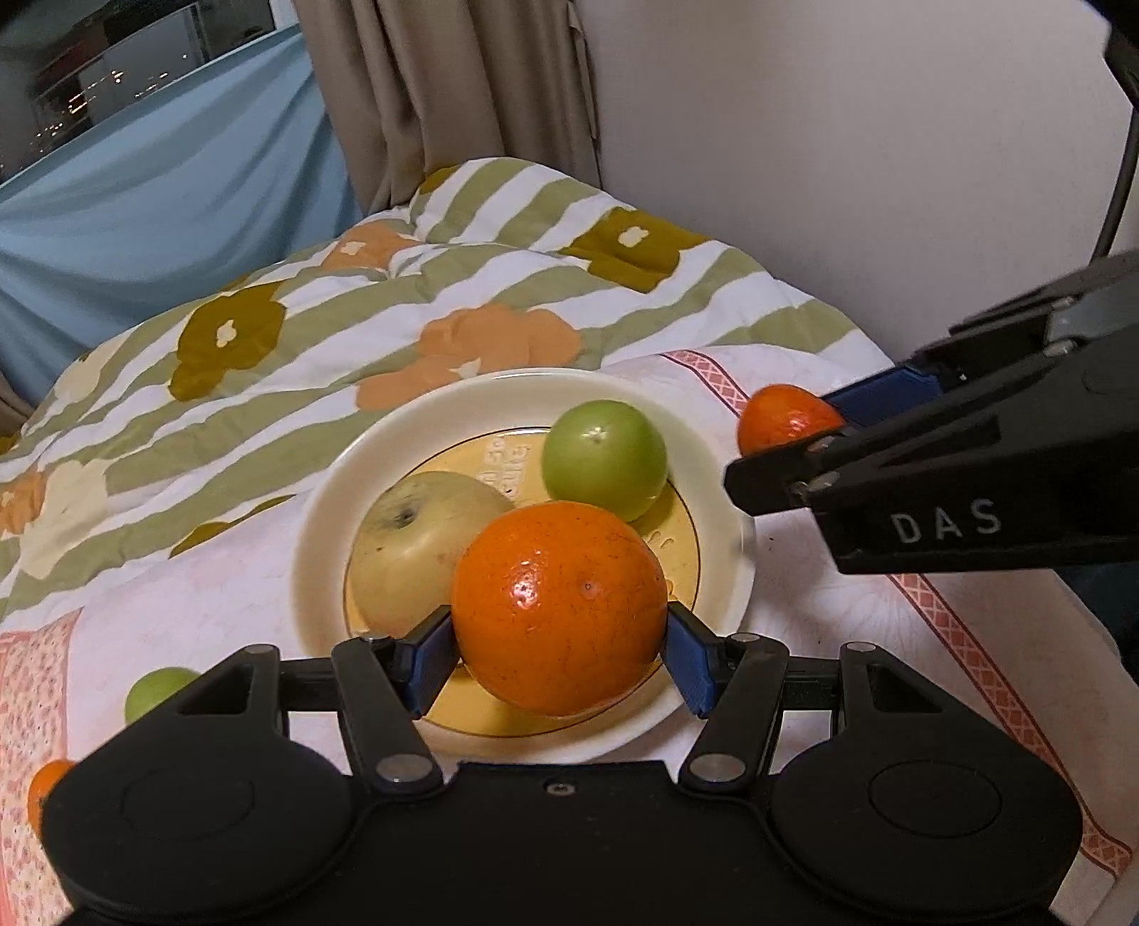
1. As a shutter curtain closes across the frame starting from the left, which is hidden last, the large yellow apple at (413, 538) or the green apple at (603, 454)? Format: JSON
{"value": "the green apple"}
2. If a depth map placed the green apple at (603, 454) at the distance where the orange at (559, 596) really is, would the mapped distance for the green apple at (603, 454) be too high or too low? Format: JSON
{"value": "too low"}
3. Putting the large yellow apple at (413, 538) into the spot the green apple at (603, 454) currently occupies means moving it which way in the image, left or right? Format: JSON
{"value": "right"}
